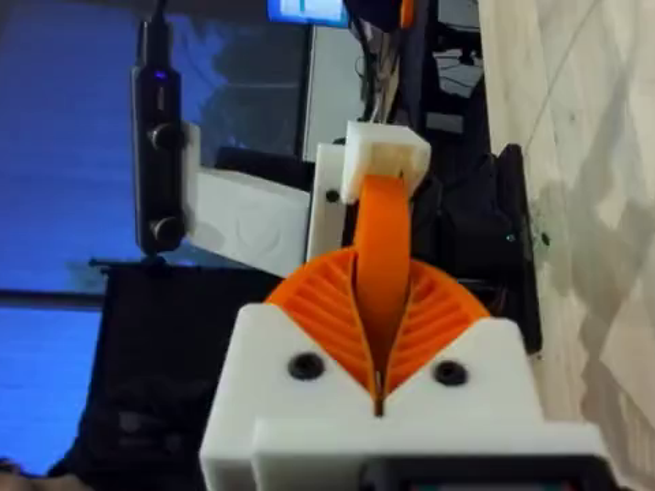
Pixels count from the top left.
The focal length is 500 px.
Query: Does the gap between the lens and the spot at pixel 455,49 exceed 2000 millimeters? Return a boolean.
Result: false
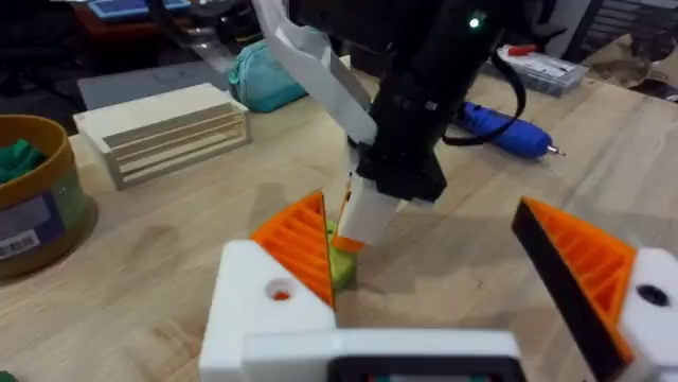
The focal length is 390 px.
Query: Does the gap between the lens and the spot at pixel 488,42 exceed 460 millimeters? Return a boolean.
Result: false
